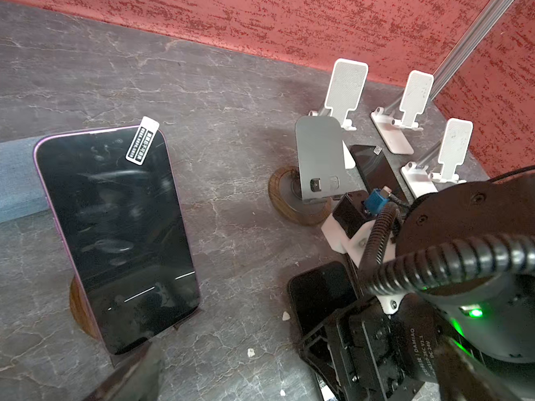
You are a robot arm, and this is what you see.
From the fingertips, the distance to the purple-edged phone near (115,235) comes to 15.3 centimeters.
